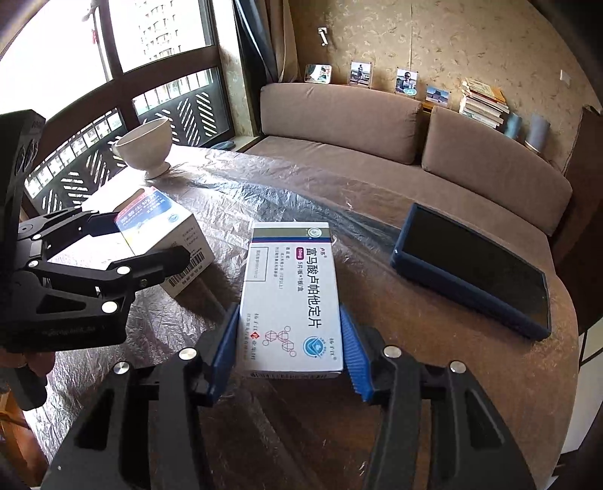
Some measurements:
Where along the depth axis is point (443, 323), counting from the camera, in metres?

0.125 m

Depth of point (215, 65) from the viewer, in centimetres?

100.9 cm

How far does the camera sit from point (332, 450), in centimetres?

8.7 cm

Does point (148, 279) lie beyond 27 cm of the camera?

no

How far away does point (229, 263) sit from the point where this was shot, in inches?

6.8 in

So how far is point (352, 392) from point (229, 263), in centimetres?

12.3 cm

